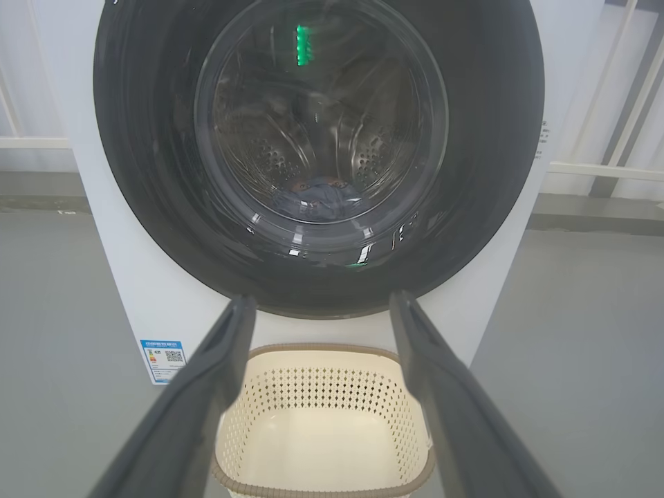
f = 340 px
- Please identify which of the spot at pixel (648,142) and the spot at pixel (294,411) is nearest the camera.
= spot at pixel (294,411)
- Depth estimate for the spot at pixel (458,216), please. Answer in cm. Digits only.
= 41.8
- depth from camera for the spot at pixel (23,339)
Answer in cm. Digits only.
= 68.0
